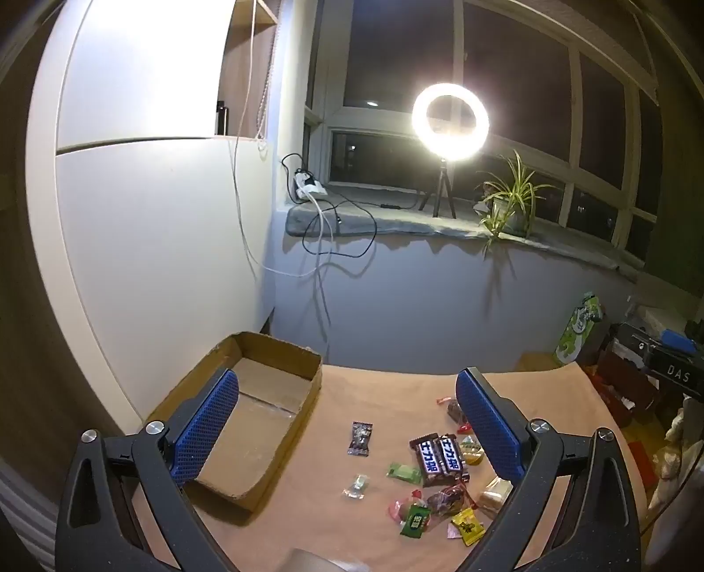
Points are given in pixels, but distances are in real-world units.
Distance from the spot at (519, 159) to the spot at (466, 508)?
Around 91 centimeters.
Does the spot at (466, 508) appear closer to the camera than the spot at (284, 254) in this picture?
Yes.
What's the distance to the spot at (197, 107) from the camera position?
Around 30 centimeters.
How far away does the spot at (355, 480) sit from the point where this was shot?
Around 28 centimeters.
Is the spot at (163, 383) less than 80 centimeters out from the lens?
Yes.
